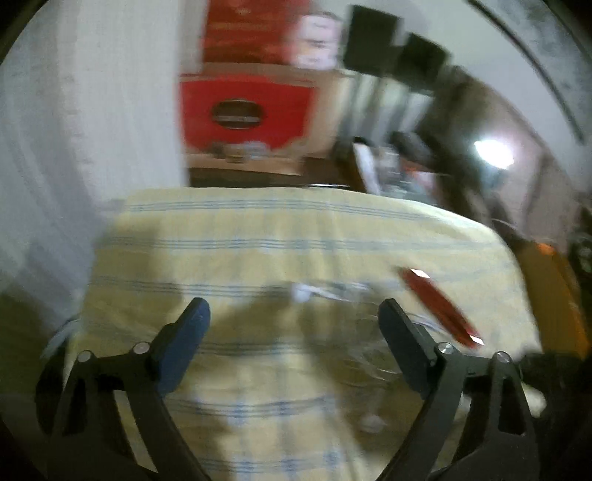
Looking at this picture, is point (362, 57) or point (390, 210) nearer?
point (390, 210)

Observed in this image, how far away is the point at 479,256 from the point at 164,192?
1.414ft

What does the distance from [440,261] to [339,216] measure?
13.8cm

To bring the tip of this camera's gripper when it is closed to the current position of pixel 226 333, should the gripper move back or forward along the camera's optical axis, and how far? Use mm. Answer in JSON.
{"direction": "forward", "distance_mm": 22}

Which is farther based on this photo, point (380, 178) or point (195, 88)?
point (380, 178)

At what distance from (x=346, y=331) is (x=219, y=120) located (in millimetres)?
472

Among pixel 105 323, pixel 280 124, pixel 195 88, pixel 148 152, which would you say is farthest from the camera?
pixel 280 124

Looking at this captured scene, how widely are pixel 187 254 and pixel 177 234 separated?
26 mm

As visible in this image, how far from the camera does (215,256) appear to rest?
0.192 meters

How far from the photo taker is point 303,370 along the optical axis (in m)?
0.144

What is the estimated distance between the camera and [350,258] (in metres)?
0.214

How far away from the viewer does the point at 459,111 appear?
0.662 meters

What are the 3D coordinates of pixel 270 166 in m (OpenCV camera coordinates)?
(-0.058, -0.178, 0.547)

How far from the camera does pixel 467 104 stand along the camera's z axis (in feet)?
2.019

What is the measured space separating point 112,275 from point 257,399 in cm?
16.3

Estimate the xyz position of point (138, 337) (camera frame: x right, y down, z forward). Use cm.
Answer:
(-11.9, 7.6, 13.3)

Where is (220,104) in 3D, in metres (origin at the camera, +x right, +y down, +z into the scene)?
(-0.155, -0.282, 0.405)

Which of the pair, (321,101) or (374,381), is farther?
(321,101)

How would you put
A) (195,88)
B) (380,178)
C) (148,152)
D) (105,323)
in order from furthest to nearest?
1. (380,178)
2. (195,88)
3. (148,152)
4. (105,323)

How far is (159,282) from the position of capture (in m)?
0.166

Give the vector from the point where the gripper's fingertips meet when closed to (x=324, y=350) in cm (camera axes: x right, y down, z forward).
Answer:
(2.3, 4.9, 2.6)

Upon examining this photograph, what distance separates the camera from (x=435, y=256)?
0.780 ft

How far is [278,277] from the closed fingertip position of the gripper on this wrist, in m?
0.061

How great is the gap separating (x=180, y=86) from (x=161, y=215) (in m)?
0.343

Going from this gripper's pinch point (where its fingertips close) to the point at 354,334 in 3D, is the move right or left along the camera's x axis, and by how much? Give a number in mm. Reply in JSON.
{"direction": "right", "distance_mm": 48}

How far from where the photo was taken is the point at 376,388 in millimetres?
139

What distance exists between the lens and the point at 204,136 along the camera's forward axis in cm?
45.9
